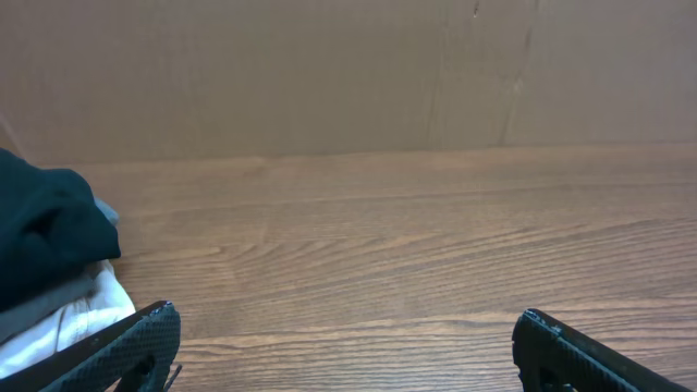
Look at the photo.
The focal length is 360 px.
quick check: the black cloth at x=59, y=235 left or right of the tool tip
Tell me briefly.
Left, I think.
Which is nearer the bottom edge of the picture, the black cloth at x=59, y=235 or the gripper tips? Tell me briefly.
The gripper tips are closer to the bottom edge than the black cloth at x=59, y=235.
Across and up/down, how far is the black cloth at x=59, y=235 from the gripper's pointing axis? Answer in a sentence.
Go 19.6 cm left and 5.6 cm down.
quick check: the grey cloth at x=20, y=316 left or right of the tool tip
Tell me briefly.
Left, I think.
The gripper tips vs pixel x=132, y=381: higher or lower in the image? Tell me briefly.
The gripper tips are higher in the image.
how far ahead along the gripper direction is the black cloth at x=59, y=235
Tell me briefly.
13.0 cm ahead.
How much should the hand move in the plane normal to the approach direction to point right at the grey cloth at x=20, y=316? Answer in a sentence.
You'd move 22.1 cm left and 10.4 cm down.
